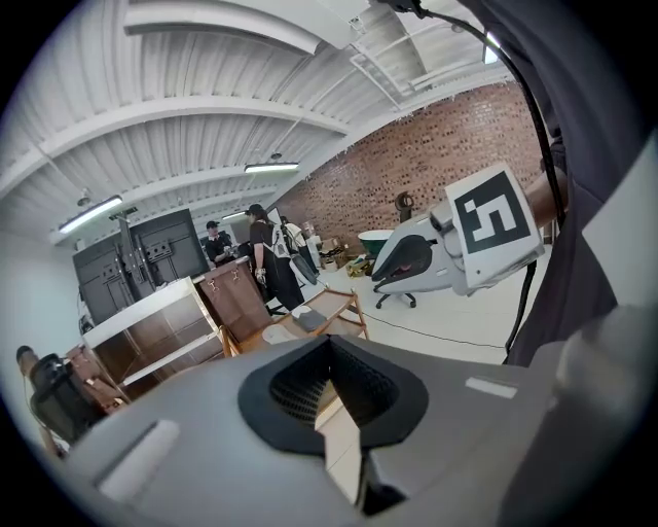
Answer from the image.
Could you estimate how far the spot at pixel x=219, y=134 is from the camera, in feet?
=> 5.3 ft or so.
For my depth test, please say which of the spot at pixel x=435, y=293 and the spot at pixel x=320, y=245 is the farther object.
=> It would be the spot at pixel x=320, y=245.
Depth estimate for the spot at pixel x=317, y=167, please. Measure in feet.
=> 11.6 ft.
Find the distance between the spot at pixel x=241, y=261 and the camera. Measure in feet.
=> Close to 2.5 ft.
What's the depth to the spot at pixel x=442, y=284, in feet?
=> Depth: 0.5 ft.
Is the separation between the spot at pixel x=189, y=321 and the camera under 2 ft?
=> No
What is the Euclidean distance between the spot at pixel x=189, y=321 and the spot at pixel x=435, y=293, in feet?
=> 7.6 ft
